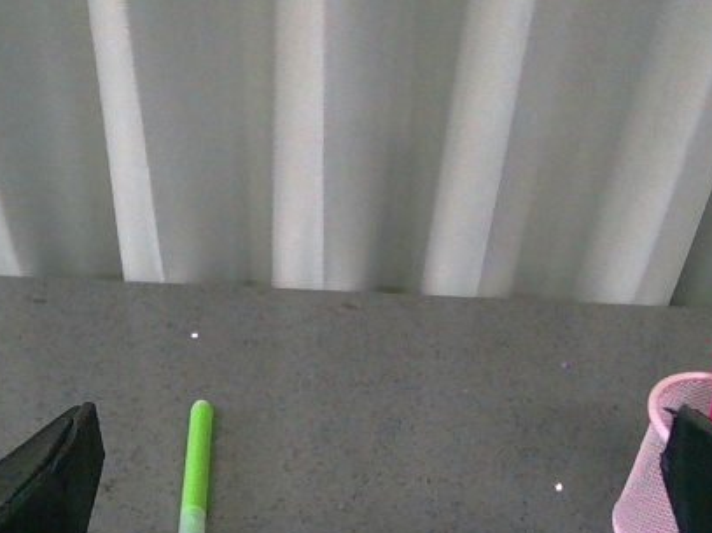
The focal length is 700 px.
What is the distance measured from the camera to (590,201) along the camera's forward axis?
678 millimetres

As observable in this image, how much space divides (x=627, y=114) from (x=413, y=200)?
19.9 centimetres

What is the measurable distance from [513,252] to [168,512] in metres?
0.395

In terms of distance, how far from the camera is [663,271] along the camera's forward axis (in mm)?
676

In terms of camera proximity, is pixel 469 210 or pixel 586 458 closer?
pixel 586 458

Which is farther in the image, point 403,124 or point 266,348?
point 403,124

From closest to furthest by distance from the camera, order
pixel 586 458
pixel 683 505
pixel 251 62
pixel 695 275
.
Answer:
pixel 683 505
pixel 586 458
pixel 251 62
pixel 695 275

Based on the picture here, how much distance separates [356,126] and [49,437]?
531mm

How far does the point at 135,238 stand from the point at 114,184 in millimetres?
56

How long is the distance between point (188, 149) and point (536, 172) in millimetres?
306

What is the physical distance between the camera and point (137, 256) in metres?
0.655

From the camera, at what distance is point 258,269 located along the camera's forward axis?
0.710 metres

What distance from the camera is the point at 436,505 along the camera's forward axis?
17.71 inches

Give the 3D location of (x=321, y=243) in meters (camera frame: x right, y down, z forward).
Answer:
(-0.033, -0.021, 0.641)

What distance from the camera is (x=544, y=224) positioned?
68.0 centimetres

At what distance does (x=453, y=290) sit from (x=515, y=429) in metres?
0.189

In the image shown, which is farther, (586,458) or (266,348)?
(266,348)

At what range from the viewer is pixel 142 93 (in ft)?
1.827

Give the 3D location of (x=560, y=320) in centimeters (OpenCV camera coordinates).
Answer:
(18.9, 5.0, 65.7)

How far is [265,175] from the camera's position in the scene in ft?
2.124

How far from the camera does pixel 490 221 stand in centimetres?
63.1

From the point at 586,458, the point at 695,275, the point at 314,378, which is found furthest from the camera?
the point at 695,275

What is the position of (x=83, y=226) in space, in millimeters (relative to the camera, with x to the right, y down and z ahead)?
(-275, -41, 689)
